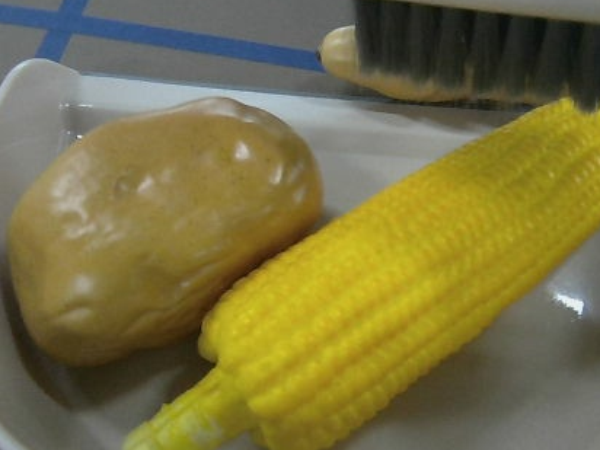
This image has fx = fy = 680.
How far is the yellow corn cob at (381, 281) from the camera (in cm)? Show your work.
Actual size ~ 4.7 cm
Edge pixels: (336, 219), (439, 360)
Apparent size = sqrt((439 - 336)**2 + (360 - 219)**2) = 175 px
Depth = focal length * actual size / apparent size = 680 * 4.7 / 175 = 18.3 cm
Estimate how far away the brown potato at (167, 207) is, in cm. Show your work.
Actual size ~ 8.7 cm
Edge pixels: (29, 331), (270, 115)
Apparent size = sqrt((270 - 29)**2 + (331 - 115)**2) = 324 px
Depth = focal length * actual size / apparent size = 680 * 8.7 / 324 = 18.3 cm
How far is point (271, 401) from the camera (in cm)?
16.1
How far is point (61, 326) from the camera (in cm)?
17.2
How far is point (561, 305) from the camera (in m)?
0.223
